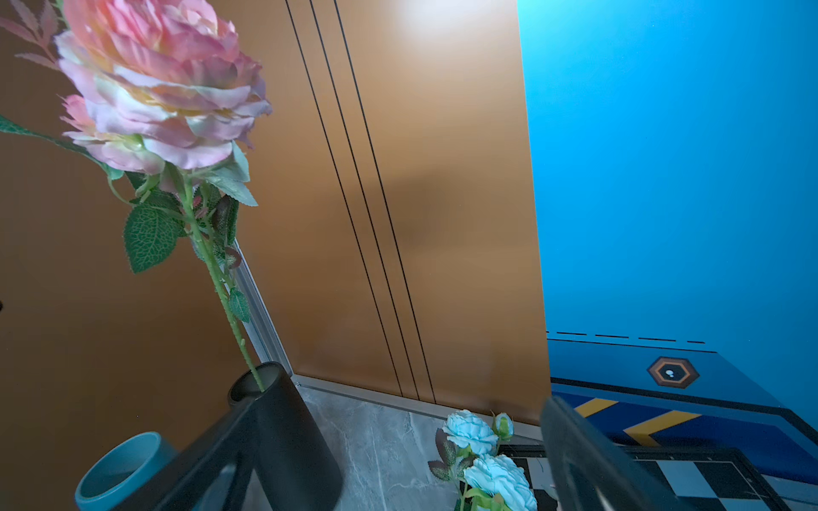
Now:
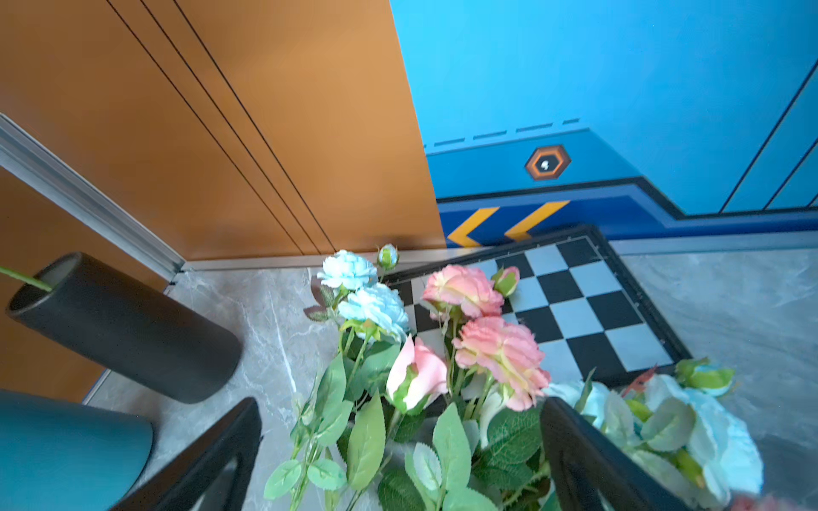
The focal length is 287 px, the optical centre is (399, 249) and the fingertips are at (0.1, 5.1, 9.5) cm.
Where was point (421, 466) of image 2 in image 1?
out of view
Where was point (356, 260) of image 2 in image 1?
[481, 424]
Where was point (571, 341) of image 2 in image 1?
out of view
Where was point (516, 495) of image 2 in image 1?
out of view
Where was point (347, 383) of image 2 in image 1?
out of view
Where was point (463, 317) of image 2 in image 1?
out of view
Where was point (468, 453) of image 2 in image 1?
out of view
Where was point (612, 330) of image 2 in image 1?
out of view
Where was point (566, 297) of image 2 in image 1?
out of view
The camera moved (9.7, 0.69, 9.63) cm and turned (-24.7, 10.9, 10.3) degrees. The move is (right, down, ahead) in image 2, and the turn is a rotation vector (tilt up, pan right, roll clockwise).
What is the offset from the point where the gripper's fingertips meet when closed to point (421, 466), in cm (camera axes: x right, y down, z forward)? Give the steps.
Match in image 1: out of view, so can't triangulate
Depth by eye ≈ 21.6 cm
Right of the camera ≈ 1.6 cm
Down from the camera ≈ 15.3 cm
Offset = (right, down, depth) − fingertips = (1.6, 15.3, 21.6) − (0.1, 5.1, 9.5) = (1.5, 10.2, 12.1) cm
Between the fingers? no
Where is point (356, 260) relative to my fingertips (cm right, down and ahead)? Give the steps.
Match in image 1: (481, 424)
Lens distortion: small
Without the rotation = (481, 424) rotated by (24.7, -10.9, -10.3) degrees = (432, 270)
Parallax in x = 432 − 356 = 76 px
Pixels from centre = 432 − 399 = 33 px
Depth = (focal length × move right − pixels from centre × move ahead) / parallax = (287 × 9.7 − 33 × 9.63) / 76 = (2783.9 − 317.79) / 76 = 2466.11 / 76 = 32.4 cm
Right of the camera = (x − centre x) × depth / focal length = (356 − 399) × 32.4 / 287 = -4.9 cm
Down from the camera = (y − centre y) × depth / focal length = (260 − 249) × 32.4 / 287 = 1.2 cm
Offset = (right, down, depth) − fingertips = (-4.9, 1.2, 32.4) − (0.1, 5.1, 9.5) = (-5.0, -3.9, 22.9) cm
Between the fingers? no
